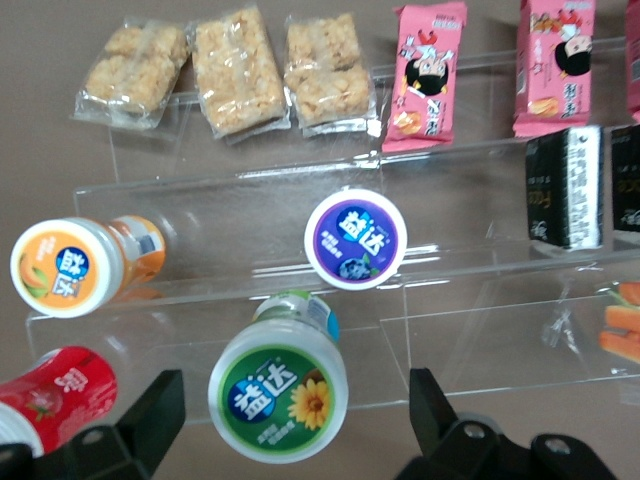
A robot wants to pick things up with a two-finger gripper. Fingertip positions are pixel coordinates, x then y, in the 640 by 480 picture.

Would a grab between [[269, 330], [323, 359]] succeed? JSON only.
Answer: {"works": false, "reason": "too_narrow"}

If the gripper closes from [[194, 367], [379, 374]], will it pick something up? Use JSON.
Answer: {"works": true}

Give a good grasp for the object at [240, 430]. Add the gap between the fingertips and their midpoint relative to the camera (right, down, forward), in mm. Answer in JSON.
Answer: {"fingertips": [[205, 344], [365, 387]], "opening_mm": 77, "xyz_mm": [-18, 58, 178]}

